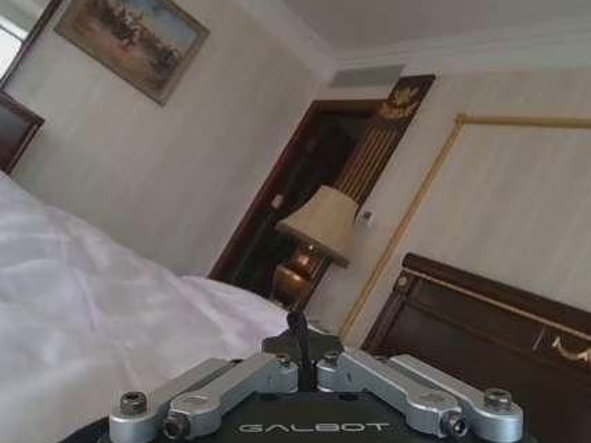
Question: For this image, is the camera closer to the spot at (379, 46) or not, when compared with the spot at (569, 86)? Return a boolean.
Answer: False

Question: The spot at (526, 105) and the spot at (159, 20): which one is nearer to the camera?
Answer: The spot at (526, 105)

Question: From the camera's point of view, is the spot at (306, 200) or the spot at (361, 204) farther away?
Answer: The spot at (306, 200)

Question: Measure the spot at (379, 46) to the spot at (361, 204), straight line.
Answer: 1.28 m

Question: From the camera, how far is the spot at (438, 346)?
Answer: 2.26 m

